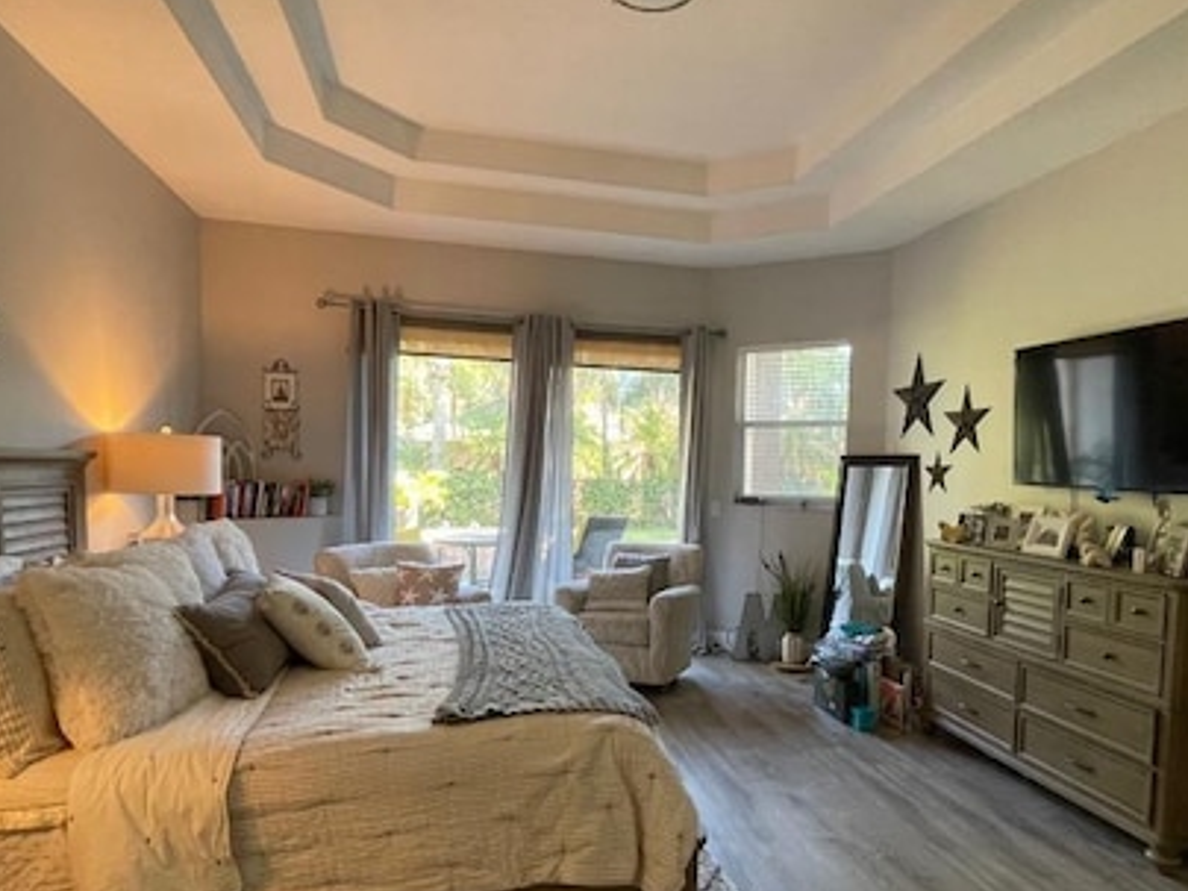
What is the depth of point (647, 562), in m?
5.031
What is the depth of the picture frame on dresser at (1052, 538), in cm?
362.6
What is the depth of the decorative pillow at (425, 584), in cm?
455.1
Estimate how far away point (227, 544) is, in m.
3.396
